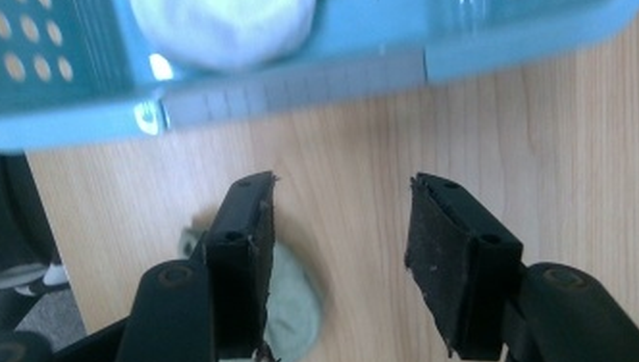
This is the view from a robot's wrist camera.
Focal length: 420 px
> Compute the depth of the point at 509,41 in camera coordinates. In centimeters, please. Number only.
12.5
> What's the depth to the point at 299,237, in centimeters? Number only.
22.3
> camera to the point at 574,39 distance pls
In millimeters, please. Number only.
126
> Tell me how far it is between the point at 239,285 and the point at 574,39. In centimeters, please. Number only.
11.9
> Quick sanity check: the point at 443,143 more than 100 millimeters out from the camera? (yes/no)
yes
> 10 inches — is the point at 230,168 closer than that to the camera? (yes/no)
yes
